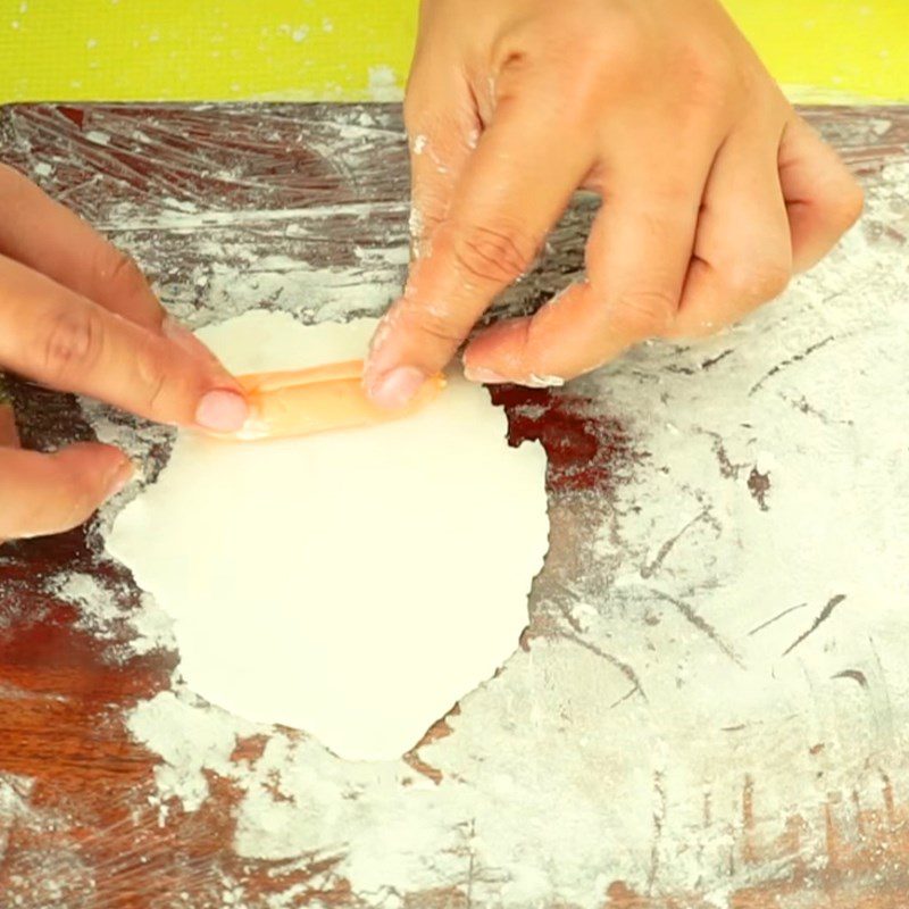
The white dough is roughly 9 cm across.
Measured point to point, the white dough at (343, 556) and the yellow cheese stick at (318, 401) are 3 cm apart.
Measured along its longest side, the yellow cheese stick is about 5 cm.
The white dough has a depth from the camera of 39 cm.
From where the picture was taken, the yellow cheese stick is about 39 cm away.
